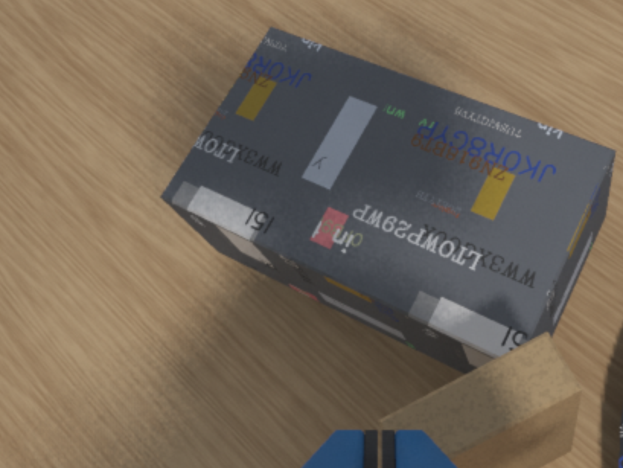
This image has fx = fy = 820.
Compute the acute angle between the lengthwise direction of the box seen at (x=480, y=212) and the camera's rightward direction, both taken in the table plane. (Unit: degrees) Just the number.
30
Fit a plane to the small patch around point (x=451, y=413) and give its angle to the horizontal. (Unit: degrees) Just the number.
0
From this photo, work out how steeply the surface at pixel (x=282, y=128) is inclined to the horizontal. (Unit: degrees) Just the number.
0
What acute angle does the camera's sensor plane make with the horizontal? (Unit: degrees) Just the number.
26
